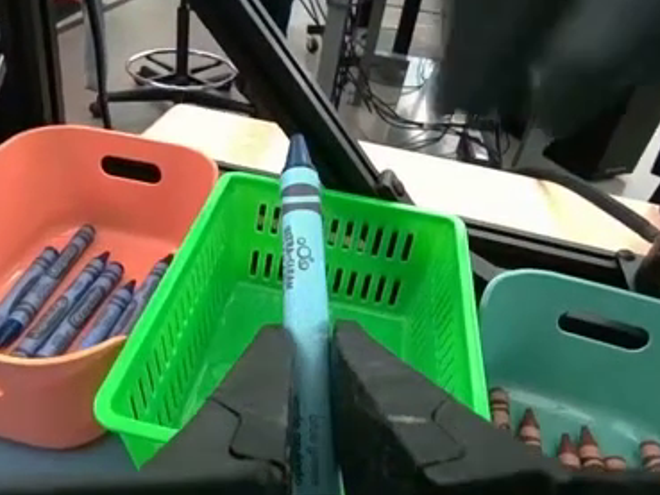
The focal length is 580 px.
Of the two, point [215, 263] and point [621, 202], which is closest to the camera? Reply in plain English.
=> It looks like point [215, 263] is nearer.
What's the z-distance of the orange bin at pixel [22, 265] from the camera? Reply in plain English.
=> 26.6 centimetres from the camera.
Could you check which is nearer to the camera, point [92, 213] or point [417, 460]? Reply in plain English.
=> Point [417, 460], I think.
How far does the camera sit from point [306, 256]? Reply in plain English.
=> Looks like 11.4 centimetres.
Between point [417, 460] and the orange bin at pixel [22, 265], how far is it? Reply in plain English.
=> About 25.8 centimetres apart.
